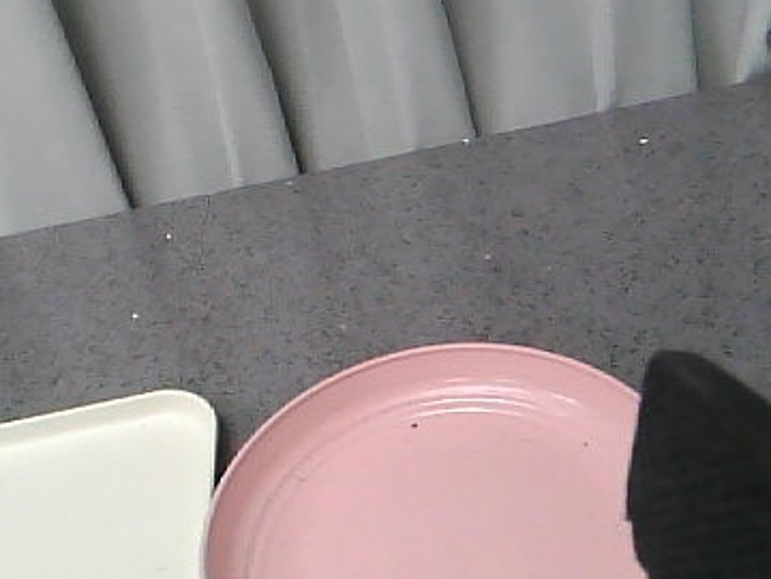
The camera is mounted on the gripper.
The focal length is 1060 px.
How far does the arm still need to advance before the fingertips are even with the pink plate in centimeters? Tell me briefly.
Something like 25.2 centimeters.
which way in the cam pic up or down so the jaws face the pink plate
Tell me briefly.
Down.
Tell me if the pink plate is further right than the fingers.
yes
